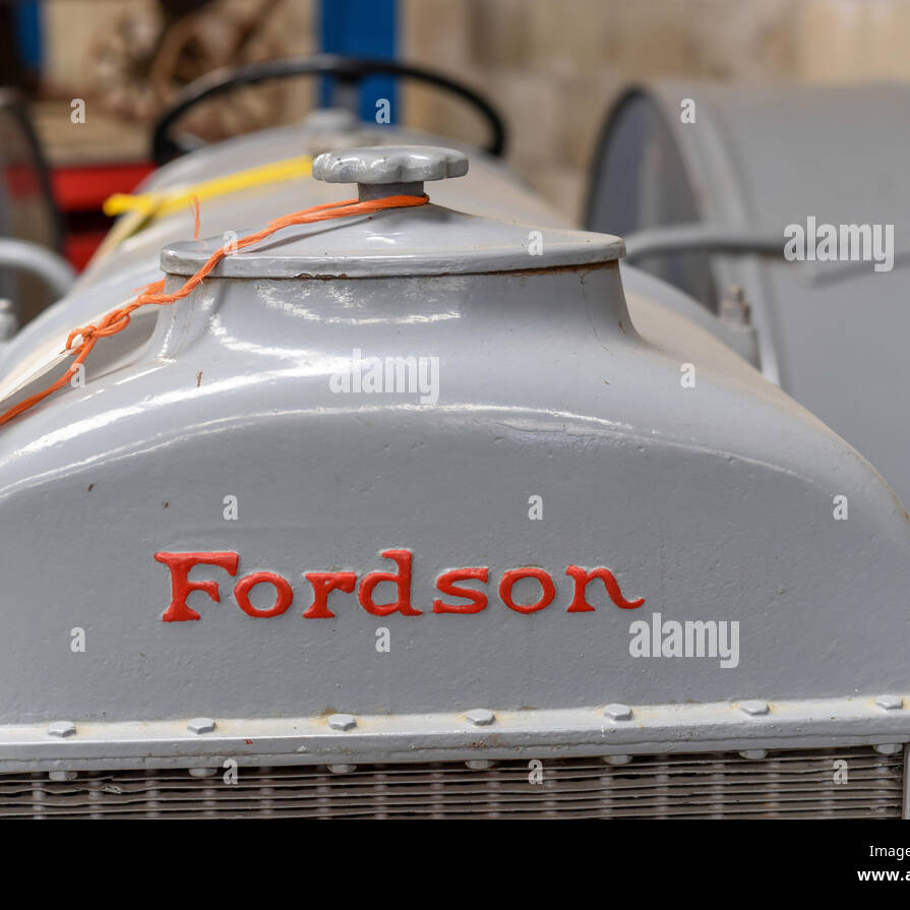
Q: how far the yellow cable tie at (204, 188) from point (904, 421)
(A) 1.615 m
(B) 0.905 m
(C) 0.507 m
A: (C)
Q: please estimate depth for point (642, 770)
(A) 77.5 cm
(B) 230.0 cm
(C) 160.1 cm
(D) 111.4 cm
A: (D)
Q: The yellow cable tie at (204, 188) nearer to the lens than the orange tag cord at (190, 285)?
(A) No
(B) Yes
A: (A)
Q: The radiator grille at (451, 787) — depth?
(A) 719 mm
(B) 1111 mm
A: (B)
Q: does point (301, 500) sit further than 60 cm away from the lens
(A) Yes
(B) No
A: (A)
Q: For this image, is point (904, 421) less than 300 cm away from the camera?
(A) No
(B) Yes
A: (B)
